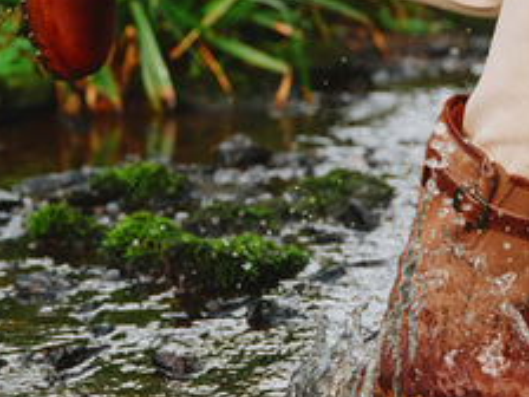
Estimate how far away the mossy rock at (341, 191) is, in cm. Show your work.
Opposite edges: (291, 206), (391, 186)
Real size ≈ 27.4 cm
Size in pixels = √((391 − 291)² + (206 − 186)²) = 102 px
Focal length ≈ 1300 px
Depth = focal length × real size ÷ size in pixels = 1300 × 27.4 ÷ 102 = 349.2 cm
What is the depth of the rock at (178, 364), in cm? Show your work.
Opposite edges: (150, 359), (200, 369)
Real size ≈ 9.4 cm
Size in pixels = √((200 − 150)² + (369 − 359)²) = 51 px
Depth = focal length × real size ÷ size in pixels = 1300 × 9.4 ÷ 51 = 239.6 cm
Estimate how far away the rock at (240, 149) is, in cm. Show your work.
Opposite edges: (215, 151), (272, 154)
Real size ≈ 17.4 cm
Size in pixels = √((272 − 215)² + (154 − 151)²) = 57 px
Depth = focal length × real size ÷ size in pixels = 1300 × 17.4 ÷ 57 = 396.8 cm
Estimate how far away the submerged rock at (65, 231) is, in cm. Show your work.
Opposite edges: (25, 231), (104, 231)
Real size ≈ 19.5 cm
Size in pixels = 104 − 25 = 79 px
Depth = focal length × real size ÷ size in pixels = 1300 × 19.5 ÷ 79 = 320.9 cm
